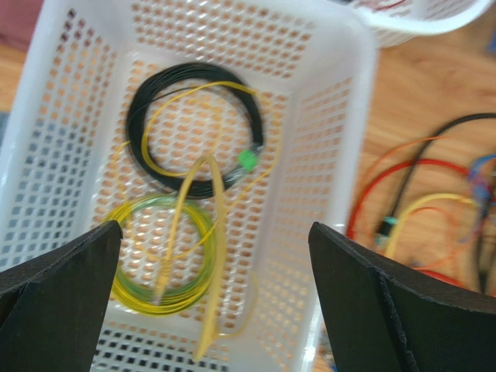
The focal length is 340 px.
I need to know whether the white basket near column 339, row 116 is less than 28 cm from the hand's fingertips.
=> yes
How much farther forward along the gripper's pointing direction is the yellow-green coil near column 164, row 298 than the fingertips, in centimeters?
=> 5 cm
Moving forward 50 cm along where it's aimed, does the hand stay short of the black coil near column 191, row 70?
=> no
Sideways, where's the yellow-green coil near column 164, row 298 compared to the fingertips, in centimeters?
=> left 5 cm
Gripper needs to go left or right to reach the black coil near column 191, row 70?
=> left
